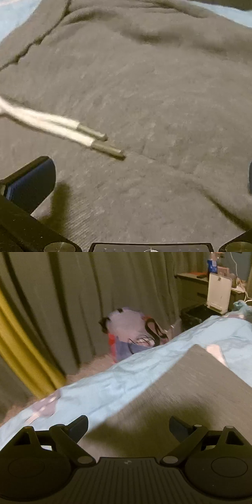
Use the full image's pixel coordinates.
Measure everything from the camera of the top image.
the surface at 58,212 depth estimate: 16 cm.
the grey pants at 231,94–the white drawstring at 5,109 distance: 16 cm.
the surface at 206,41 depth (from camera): 27 cm.
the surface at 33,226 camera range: 8 cm.
